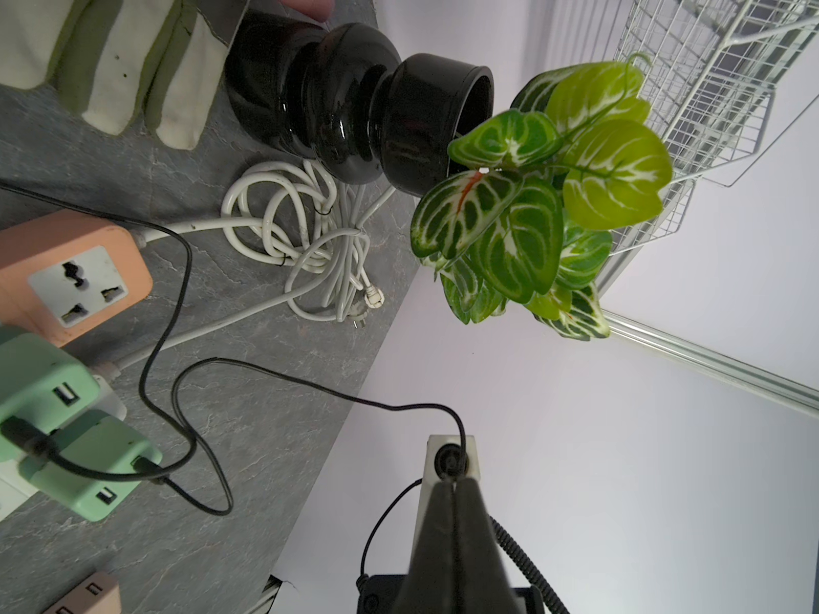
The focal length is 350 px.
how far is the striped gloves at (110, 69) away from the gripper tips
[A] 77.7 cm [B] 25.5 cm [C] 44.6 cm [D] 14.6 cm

[B]

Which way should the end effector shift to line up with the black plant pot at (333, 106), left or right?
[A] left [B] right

[A]

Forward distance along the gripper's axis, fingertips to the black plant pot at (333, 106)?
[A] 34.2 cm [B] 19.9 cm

[B]

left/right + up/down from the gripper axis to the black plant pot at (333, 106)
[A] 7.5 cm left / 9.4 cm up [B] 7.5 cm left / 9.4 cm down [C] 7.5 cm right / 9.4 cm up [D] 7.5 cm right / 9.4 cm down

[A]

